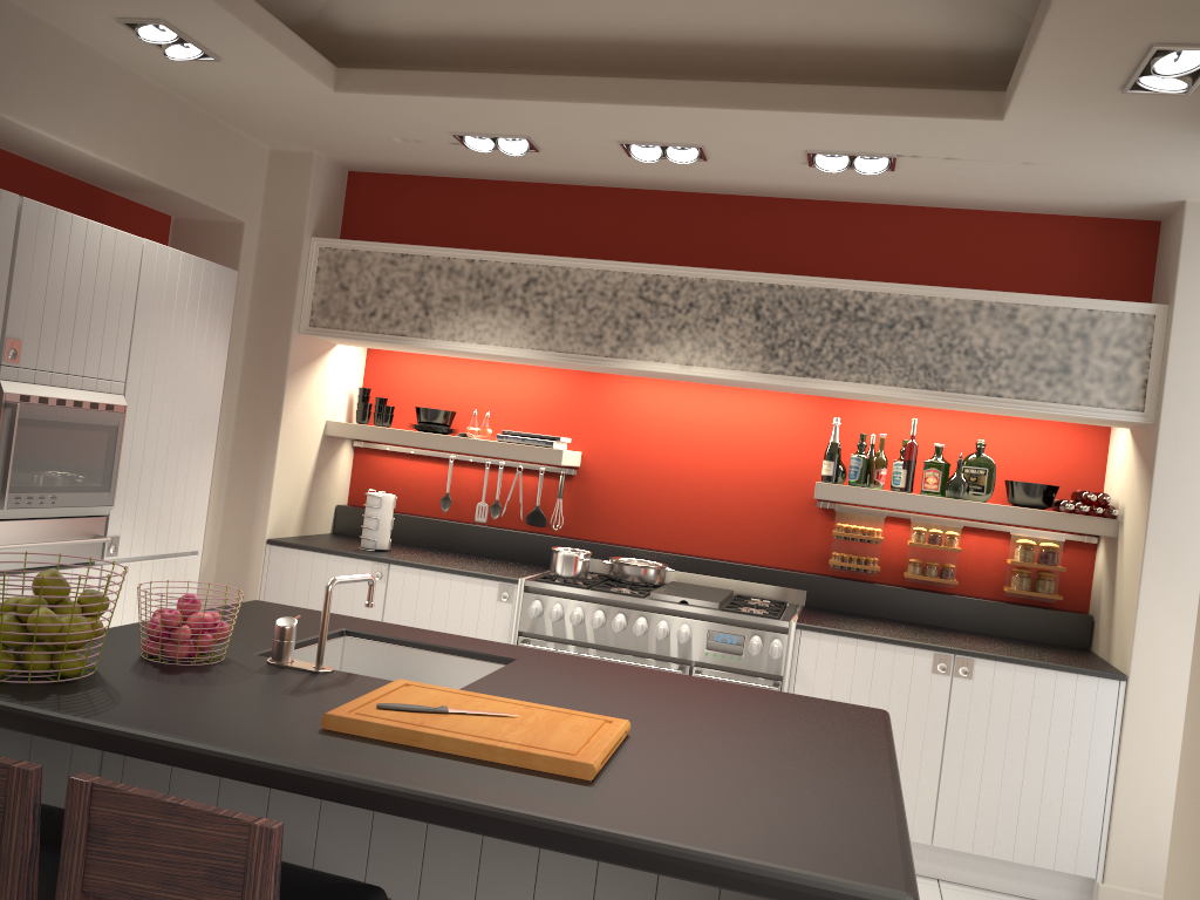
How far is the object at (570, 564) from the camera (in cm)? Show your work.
Edges: (550, 563), (589, 563)
Actual size ≈ 19.0 cm
Size in pixels = 589 − 550 = 39 px
Focal length ≈ 1040 px
Depth = focal length × actual size ÷ size in pixels = 1040 × 19.0 ÷ 39 = 506.7 cm
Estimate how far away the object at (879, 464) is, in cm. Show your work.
Edges: (886, 434), (875, 487)
Actual size ≈ 27.4 cm
Size in pixels = √((886 − 875)² + (487 − 434)²) = 54 px
Depth = focal length × actual size ÷ size in pixels = 1040 × 27.4 ÷ 54 = 527.7 cm
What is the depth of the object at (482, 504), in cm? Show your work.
Edges: (485, 462), (485, 523)
Actual size ≈ 34.6 cm
Size in pixels = 523 − 462 = 61 px
Depth = focal length × actual size ÷ size in pixels = 1040 × 34.6 ÷ 61 = 589.9 cm
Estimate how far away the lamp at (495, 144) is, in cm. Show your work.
Edges: (462, 144), (536, 148)
Actual size ≈ 34.0 cm
Size in pixels = √((536 − 462)² + (148 − 144)²) = 74 px
Depth = focal length × actual size ÷ size in pixels = 1040 × 34.0 ÷ 74 = 477.8 cm
